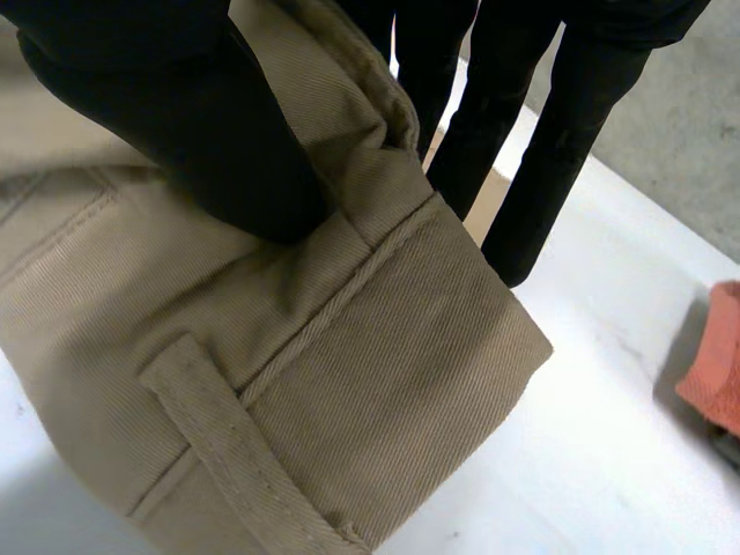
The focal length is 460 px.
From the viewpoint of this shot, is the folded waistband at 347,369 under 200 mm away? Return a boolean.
true
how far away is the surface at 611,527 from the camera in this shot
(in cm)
about 18.6 cm
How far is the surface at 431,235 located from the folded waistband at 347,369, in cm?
about 3.3 cm
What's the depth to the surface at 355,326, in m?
about 0.093 m
